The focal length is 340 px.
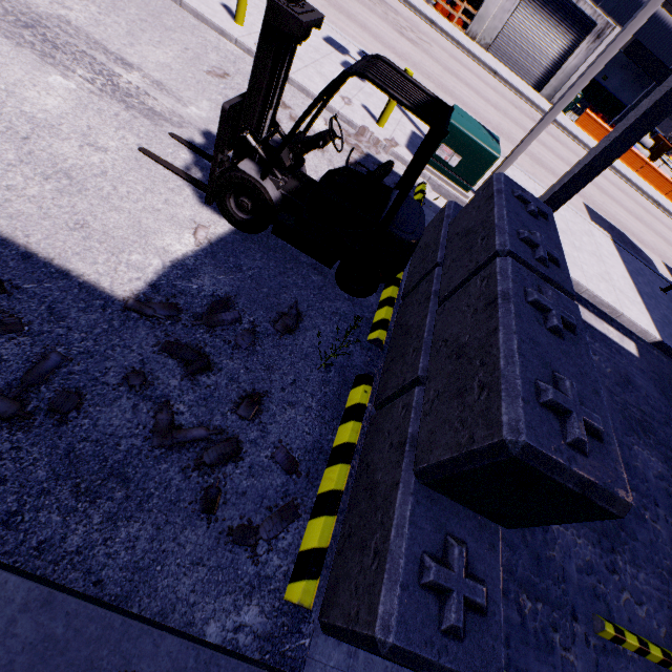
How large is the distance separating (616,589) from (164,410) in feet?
22.9

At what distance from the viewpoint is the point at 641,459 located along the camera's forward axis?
22.9 ft

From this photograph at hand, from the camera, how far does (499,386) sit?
7.14 ft

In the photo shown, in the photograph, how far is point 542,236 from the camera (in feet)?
11.8

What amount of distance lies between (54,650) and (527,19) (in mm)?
34647

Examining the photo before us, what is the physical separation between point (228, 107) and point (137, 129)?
2.02 m

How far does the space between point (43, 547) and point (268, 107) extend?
452 centimetres

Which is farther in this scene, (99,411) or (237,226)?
(237,226)

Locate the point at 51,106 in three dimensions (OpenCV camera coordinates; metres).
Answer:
(-3.43, -2.77, 4.05)

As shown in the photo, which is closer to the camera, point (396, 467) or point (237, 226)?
point (396, 467)

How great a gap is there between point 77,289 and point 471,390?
11.5 feet

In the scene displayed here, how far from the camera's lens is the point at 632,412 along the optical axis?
7.69 m

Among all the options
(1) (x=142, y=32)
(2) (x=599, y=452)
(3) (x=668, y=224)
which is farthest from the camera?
(3) (x=668, y=224)

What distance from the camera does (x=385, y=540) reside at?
2398 millimetres

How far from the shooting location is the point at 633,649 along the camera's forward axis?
4.68m

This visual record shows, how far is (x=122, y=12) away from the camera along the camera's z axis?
5.83 m

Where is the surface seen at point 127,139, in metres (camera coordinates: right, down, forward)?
(-2.69, -2.54, 4.33)

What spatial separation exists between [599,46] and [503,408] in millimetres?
33012

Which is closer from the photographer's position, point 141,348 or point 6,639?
point 6,639

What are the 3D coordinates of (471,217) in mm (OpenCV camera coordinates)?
(1733, -1505, 4281)

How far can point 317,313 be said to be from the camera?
424 centimetres

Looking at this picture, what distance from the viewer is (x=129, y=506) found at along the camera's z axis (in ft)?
8.05

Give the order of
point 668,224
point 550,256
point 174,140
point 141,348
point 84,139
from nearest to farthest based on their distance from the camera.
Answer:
point 141,348 < point 550,256 < point 84,139 < point 174,140 < point 668,224
